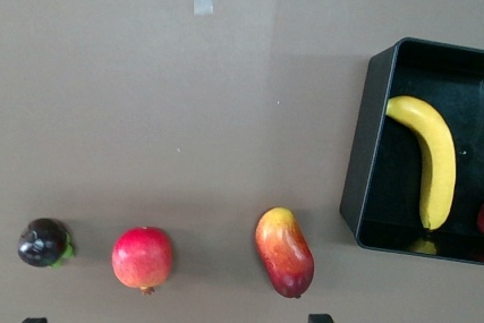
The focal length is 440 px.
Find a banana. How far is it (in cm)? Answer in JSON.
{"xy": [413, 112], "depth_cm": 54.4}
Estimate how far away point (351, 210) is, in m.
0.542
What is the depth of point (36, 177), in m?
0.589
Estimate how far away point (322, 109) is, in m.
0.578
